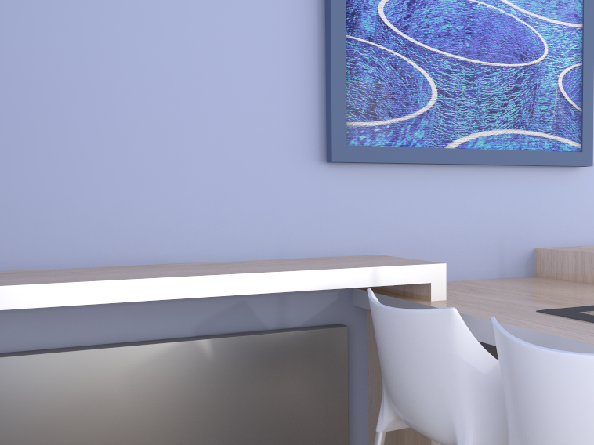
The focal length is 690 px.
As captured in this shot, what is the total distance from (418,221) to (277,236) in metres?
0.60

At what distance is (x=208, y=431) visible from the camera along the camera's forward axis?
2.37 meters

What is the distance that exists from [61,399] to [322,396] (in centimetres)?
90

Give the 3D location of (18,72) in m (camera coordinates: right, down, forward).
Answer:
(-0.87, -0.47, 2.21)

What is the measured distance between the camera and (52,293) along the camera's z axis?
182 cm

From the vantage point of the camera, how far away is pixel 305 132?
257cm

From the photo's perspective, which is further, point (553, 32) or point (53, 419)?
point (553, 32)

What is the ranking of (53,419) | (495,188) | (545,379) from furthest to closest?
(495,188), (53,419), (545,379)

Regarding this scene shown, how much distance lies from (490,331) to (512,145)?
1201 millimetres

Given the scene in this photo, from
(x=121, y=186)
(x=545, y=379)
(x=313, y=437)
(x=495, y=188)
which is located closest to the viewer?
(x=545, y=379)

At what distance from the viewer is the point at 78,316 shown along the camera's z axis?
2.29 meters

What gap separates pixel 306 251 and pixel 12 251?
39.3 inches

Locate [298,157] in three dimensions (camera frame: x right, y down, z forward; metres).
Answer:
(0.00, -0.24, 2.56)

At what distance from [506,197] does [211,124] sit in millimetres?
1296

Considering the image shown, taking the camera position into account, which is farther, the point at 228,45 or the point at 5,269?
the point at 228,45

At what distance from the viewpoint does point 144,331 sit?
237 cm

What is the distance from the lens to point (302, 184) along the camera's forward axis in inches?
101

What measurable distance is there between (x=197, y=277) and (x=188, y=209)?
1.65 feet

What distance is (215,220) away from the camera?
8.05 feet

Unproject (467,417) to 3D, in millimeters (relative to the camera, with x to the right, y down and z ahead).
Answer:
(409, 469, 1642)

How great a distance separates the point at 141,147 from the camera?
2.36 meters

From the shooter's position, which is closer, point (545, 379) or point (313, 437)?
point (545, 379)

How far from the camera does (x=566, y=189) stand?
304 cm
